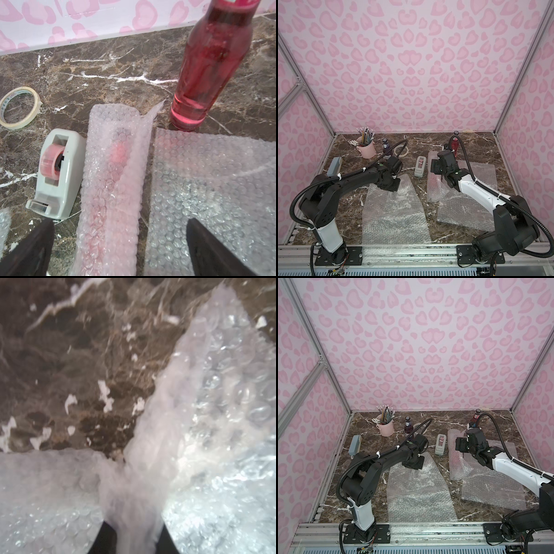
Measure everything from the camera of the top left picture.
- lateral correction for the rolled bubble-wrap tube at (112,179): left by 0.9 centimeters
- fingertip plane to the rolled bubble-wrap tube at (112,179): 7.8 centimeters
